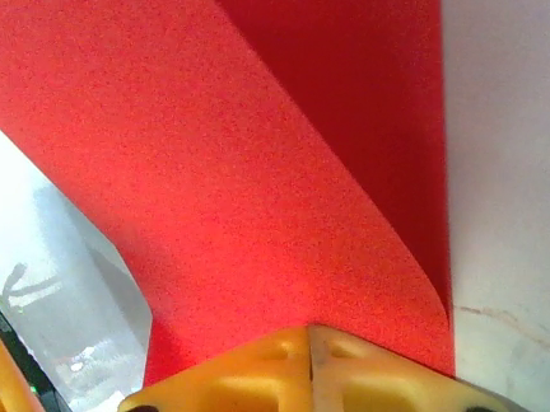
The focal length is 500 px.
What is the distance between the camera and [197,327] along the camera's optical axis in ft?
0.445

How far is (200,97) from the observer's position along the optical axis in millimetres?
91

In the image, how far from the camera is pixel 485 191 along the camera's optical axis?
0.057m

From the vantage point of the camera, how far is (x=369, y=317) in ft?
0.267

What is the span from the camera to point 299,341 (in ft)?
0.277

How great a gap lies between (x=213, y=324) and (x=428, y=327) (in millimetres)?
69

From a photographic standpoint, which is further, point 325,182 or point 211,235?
point 211,235

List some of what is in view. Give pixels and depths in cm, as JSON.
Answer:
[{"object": "paper", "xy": [220, 122], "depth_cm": 8.9}]

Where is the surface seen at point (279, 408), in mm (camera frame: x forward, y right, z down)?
(67, 1, 26)

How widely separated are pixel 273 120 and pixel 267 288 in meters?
0.037

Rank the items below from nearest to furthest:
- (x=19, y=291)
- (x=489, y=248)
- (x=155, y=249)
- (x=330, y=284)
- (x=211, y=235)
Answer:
(x=489, y=248)
(x=330, y=284)
(x=211, y=235)
(x=155, y=249)
(x=19, y=291)

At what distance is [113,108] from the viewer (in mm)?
118

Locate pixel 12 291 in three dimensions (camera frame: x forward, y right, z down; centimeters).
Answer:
(36.3, -18.3, 5.9)

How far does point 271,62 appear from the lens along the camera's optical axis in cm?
7.4

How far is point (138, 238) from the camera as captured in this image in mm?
139

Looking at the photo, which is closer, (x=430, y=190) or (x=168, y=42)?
(x=430, y=190)

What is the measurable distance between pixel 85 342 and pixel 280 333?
186mm
